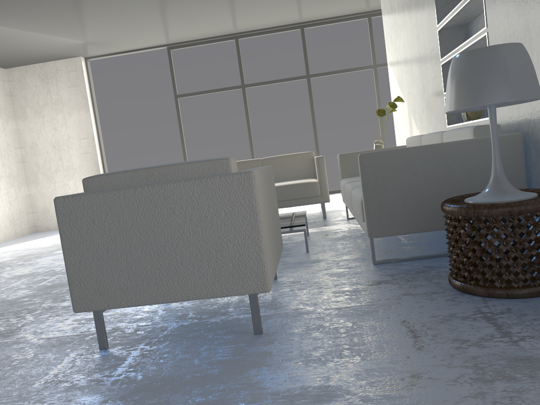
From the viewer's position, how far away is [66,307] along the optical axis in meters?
2.46

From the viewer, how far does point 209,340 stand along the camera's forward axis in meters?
1.71

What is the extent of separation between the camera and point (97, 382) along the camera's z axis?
1.48 metres

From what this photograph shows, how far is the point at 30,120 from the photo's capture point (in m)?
7.04

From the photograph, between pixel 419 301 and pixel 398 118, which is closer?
pixel 419 301

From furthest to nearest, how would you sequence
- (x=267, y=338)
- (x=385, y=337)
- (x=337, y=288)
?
1. (x=337, y=288)
2. (x=267, y=338)
3. (x=385, y=337)

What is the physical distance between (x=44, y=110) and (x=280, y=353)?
22.1 ft

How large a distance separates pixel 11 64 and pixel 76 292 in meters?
6.37

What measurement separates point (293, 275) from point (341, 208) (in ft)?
8.92

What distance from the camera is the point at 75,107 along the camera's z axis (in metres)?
6.97

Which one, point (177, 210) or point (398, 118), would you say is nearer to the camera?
point (177, 210)

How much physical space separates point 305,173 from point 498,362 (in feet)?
12.5

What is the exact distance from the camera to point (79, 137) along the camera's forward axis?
276 inches

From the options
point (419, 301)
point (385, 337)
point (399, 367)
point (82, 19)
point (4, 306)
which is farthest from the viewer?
point (82, 19)

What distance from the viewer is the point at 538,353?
128cm

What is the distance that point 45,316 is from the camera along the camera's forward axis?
235 cm

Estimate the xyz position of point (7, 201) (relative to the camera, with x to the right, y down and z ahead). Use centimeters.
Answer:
(-374, -1, 666)

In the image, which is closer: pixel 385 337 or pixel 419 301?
pixel 385 337

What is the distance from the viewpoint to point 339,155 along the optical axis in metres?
4.15

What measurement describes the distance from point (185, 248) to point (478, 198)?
1.16 m

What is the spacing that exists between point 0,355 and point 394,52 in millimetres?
4755

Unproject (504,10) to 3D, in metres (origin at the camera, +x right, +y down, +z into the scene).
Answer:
(1.20, -0.98, 2.39)

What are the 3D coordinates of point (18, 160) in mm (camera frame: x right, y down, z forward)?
(-3785, -630, 7029)
